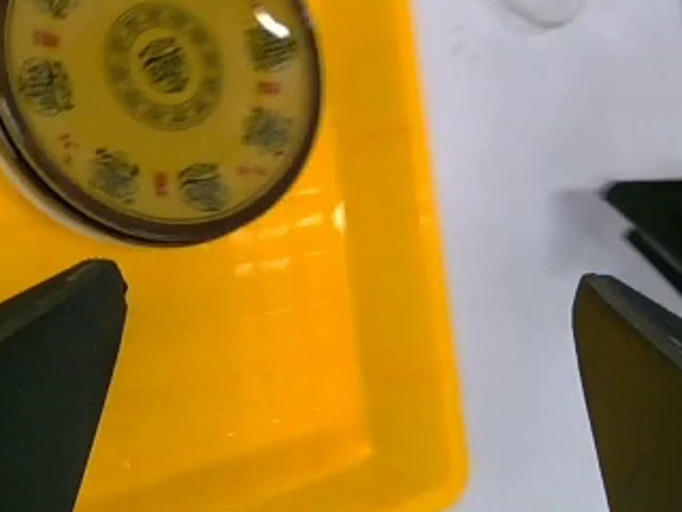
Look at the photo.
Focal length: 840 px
1. Please estimate how far the patterned plate seen at (x=148, y=60) lies ahead of the gripper tips along its pointing axis.
approximately 18.0 cm
2. You're trying to reach the bin seen at (x=335, y=395). Move left or right?
left
3. What's the approach-axis offset to the bin seen at (x=335, y=395) from the fingertips?
approximately 11.3 cm
